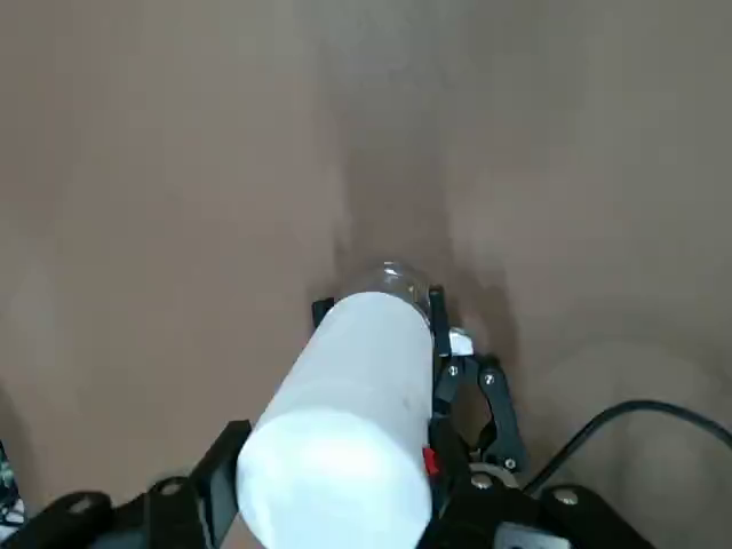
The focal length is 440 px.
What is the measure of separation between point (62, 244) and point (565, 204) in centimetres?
35.0

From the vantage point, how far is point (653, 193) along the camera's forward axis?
0.248 m

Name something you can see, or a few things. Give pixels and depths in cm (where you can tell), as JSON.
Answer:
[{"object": "white lid", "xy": [344, 429], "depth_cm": 12.1}, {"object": "clear bottle", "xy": [395, 278]}]

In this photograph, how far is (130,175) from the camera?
0.995ft

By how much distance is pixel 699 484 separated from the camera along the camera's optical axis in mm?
282

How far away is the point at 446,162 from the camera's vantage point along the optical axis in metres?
0.265

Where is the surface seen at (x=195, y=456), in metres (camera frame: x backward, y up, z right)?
(-0.349, -0.143, -0.137)

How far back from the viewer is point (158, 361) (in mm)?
335

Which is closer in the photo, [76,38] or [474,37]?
[474,37]

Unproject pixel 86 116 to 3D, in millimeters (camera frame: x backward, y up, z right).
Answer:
(-299, 109, -191)

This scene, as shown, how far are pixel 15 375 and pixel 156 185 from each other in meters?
0.214

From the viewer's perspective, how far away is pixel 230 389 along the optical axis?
0.328 m

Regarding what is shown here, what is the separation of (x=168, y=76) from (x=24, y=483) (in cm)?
37.4

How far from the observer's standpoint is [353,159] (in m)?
0.274

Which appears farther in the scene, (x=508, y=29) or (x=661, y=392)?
(x=661, y=392)

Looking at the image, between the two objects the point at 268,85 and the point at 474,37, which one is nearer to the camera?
the point at 474,37

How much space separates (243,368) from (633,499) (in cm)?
28.1

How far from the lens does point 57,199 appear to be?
1.044ft
